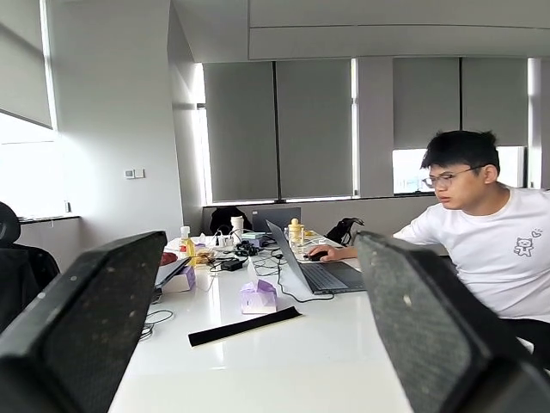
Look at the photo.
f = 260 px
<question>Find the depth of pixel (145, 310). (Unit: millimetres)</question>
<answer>88</answer>
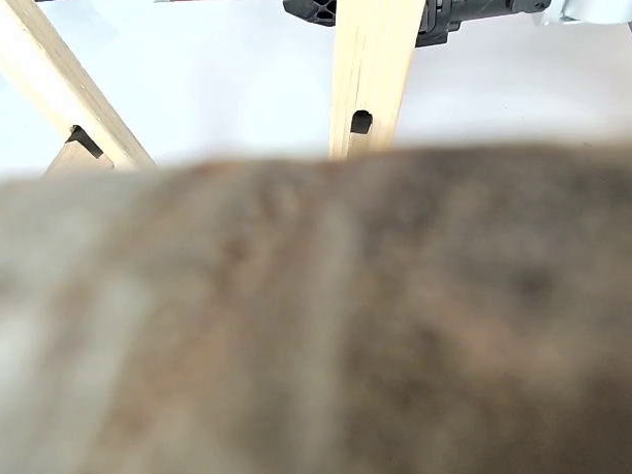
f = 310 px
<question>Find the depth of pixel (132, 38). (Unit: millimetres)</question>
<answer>574</answer>
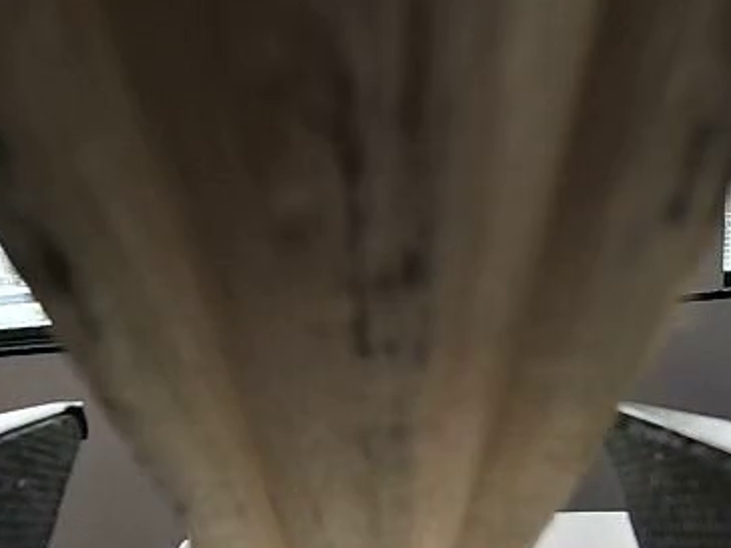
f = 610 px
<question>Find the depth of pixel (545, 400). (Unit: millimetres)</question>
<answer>68</answer>
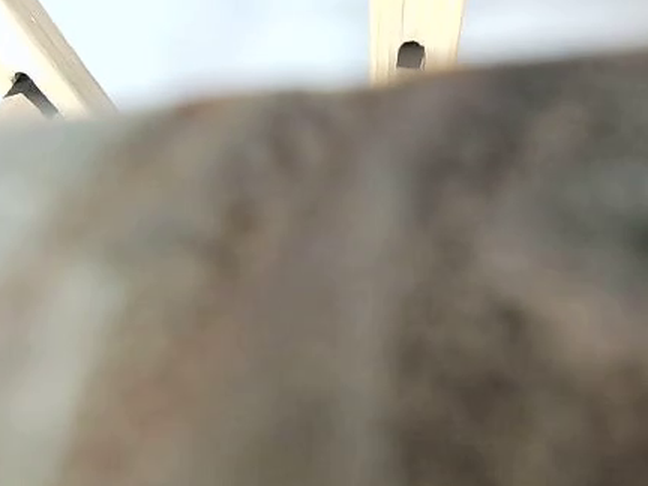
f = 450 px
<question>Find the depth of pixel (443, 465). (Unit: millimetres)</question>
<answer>80</answer>
